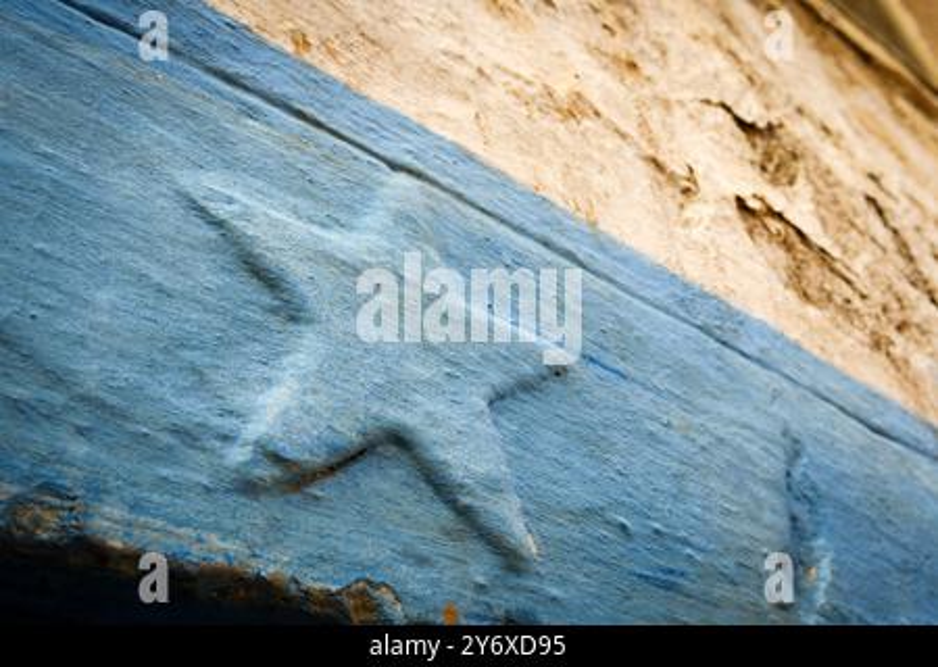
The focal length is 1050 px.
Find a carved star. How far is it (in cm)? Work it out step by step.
Location: (359, 372)
Edge pixels: (217, 176), (526, 559)
Size in the image = sqrt((526 - 217)^2 + (559 - 176)^2) = 492 px
True size ≈ 12.0 cm
Distance = focal length * true size / size in the image = 1050 * 12.0 / 492 = 25.6 cm
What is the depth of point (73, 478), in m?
0.217
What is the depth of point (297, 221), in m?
0.262
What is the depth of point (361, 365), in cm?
25.6
